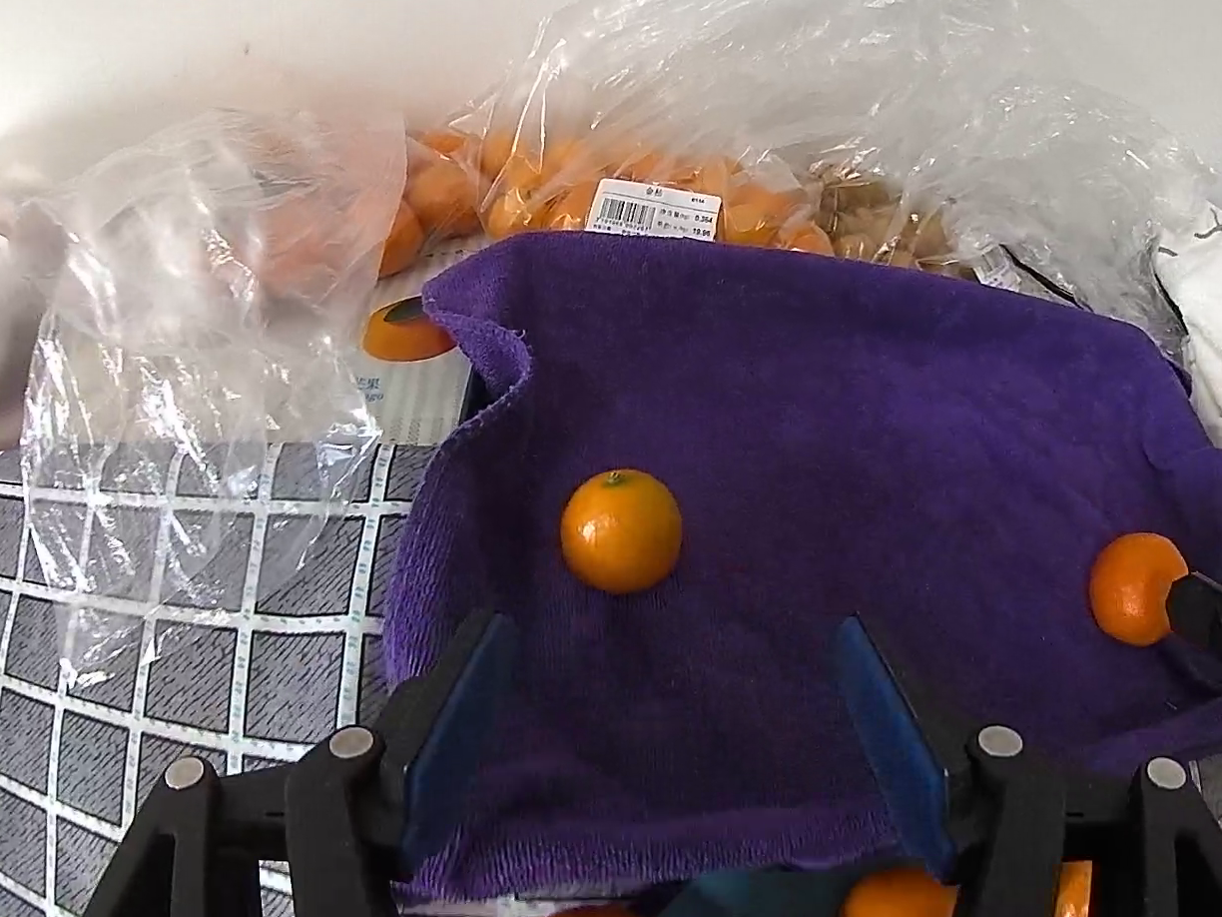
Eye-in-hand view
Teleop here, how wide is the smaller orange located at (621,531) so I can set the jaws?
I'd estimate 3.3 cm.
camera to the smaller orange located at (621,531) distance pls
It's roughly 15.7 cm from the lens.
